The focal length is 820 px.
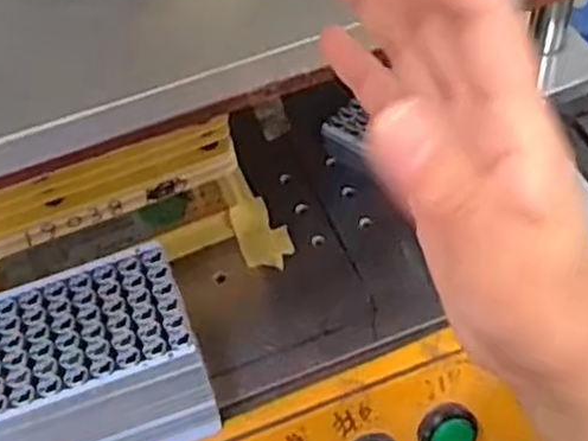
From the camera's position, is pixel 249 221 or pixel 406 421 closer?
pixel 406 421

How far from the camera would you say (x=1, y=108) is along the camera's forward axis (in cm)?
33.4

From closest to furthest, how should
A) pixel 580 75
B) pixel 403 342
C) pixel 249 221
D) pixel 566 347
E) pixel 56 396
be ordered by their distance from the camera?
pixel 566 347 → pixel 56 396 → pixel 403 342 → pixel 249 221 → pixel 580 75

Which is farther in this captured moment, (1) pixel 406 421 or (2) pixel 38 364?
(1) pixel 406 421

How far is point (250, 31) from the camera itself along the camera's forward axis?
348mm

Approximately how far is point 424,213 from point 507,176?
0.034 metres

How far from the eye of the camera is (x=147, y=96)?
1.101ft

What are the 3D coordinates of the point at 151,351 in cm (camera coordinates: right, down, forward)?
(-6.2, 5.7, 35.7)

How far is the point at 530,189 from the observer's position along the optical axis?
23.4 centimetres

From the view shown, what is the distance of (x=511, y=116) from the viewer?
0.234 metres

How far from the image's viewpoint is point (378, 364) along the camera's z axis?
419 mm

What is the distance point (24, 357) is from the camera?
1.181 ft

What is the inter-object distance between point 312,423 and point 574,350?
19.1 centimetres

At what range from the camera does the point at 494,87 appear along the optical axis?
0.235 meters

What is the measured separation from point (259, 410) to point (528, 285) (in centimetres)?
21.4

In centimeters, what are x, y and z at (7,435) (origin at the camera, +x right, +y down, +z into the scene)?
(-12.2, 9.2, 34.9)

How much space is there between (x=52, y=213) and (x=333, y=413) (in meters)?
0.179

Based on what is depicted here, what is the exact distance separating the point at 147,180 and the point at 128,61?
0.105m

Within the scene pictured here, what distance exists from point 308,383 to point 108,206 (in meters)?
0.143

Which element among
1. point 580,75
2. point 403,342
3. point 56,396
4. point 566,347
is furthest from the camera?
point 580,75

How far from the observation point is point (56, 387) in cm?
34.9

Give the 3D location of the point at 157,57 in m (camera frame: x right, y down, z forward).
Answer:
(-0.056, -0.067, 0.344)

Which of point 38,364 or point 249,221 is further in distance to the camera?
point 249,221
